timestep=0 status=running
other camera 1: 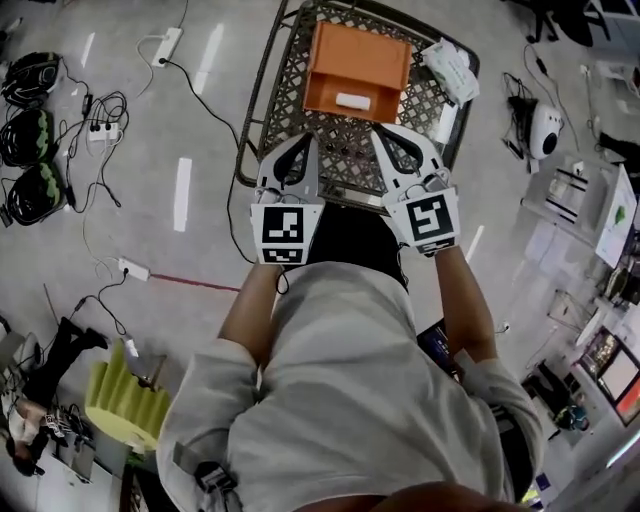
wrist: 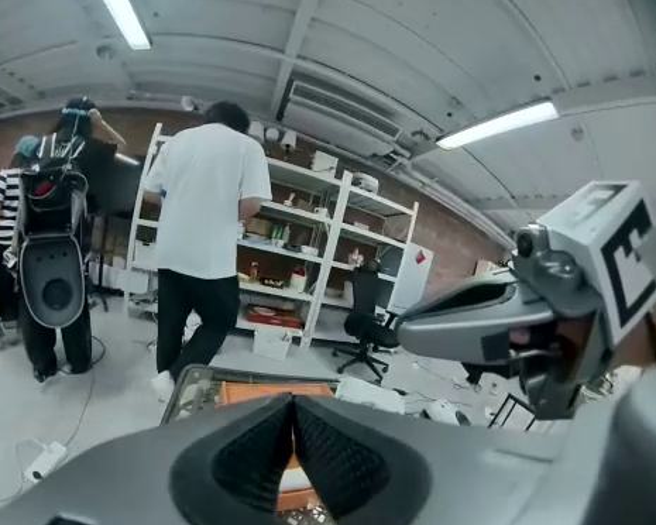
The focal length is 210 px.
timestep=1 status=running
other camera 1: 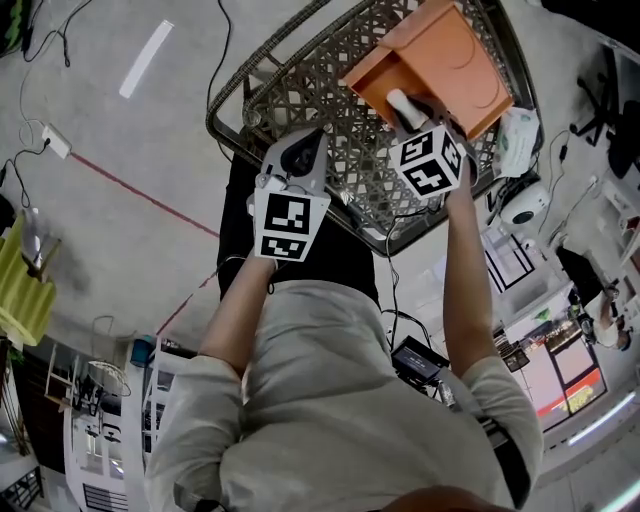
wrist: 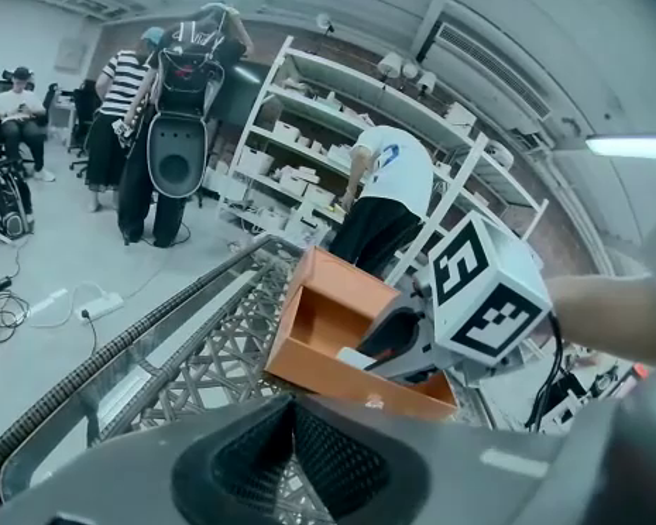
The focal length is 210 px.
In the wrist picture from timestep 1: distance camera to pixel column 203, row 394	15 cm
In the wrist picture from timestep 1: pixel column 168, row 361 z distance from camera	15 cm
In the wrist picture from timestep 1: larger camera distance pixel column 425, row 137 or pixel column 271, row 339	pixel column 425, row 137
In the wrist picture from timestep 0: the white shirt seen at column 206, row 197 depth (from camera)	76 cm
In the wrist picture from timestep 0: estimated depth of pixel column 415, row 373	230 cm
